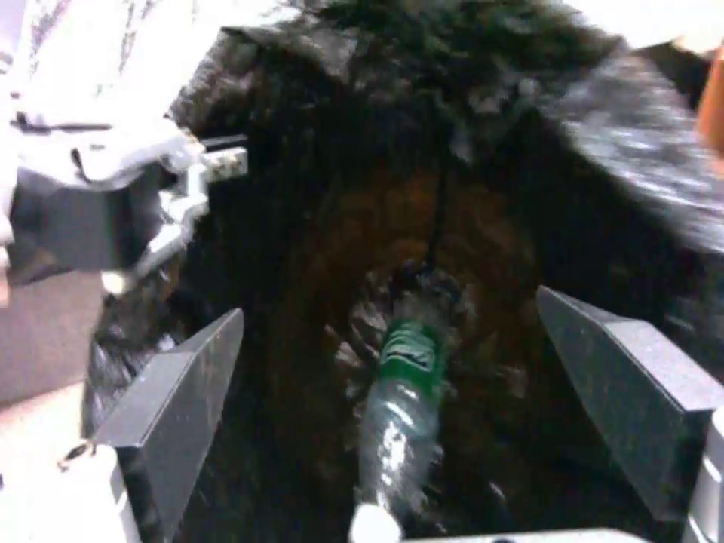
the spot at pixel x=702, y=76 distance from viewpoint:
1012 mm
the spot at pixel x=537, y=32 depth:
185 mm
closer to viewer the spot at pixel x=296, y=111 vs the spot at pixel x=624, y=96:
the spot at pixel x=624, y=96
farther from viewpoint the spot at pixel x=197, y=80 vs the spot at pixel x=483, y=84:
the spot at pixel x=483, y=84
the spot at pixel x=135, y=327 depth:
199 mm
